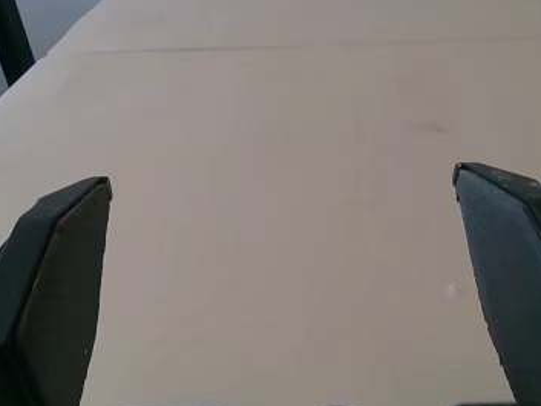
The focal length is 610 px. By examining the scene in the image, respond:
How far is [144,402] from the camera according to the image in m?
0.202

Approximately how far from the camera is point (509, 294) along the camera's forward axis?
0.341 ft

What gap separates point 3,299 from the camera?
8.6 centimetres

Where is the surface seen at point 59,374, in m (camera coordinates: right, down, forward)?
(-0.033, 0.027, 0.094)

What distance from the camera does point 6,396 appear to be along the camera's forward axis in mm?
83

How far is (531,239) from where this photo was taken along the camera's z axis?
0.323ft

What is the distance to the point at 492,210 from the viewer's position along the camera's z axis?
112 millimetres

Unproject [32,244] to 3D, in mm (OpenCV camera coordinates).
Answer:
(-39, 7, 96)

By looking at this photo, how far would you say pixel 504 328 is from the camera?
0.105m

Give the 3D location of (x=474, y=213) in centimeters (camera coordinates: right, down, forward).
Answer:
(3.9, 0.2, 11.9)

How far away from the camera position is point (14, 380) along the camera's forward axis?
0.274 ft

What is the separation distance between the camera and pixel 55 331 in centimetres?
9.5
